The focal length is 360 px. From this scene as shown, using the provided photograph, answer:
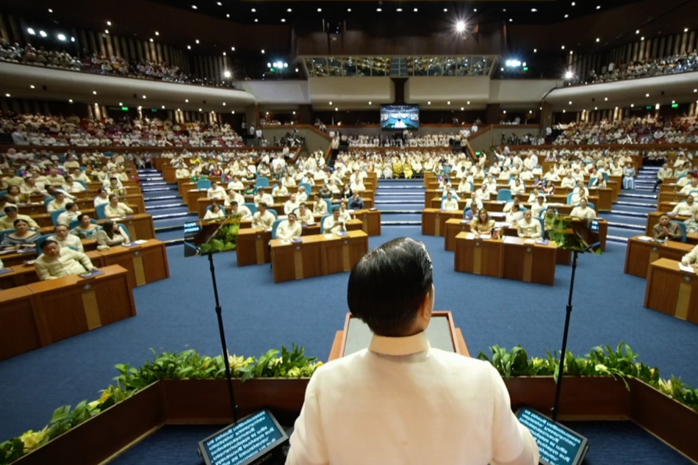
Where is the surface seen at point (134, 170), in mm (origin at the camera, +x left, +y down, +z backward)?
(8265, -2373, -13891)

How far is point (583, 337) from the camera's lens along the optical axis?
4.26 m

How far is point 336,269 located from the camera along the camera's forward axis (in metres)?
6.83

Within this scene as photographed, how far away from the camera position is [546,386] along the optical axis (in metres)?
2.63

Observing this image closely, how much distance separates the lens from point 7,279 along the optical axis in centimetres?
503

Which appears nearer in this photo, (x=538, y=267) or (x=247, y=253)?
(x=538, y=267)

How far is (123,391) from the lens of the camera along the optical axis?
8.77 ft

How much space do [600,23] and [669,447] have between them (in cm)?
2698

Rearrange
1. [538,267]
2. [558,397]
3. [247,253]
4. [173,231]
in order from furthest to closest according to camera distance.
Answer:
[173,231] → [247,253] → [538,267] → [558,397]

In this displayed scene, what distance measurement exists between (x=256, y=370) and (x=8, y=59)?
61.5 ft

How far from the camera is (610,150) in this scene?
17078mm

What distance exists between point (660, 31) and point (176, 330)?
93.1ft

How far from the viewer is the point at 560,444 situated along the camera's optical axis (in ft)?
7.77

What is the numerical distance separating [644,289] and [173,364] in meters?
6.52

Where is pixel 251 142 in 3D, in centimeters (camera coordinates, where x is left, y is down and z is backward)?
(625, -576, -2320)

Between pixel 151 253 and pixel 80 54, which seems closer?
pixel 151 253

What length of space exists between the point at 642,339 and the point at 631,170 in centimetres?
1154

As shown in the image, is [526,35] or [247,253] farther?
[526,35]

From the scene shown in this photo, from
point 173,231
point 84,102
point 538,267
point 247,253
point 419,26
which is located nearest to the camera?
point 538,267

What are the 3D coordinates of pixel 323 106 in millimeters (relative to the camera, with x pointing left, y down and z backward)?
(1800, -8924, -25656)

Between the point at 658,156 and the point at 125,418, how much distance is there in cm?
2034

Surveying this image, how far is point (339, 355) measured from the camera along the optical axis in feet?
8.80

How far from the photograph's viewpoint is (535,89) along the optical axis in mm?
23828
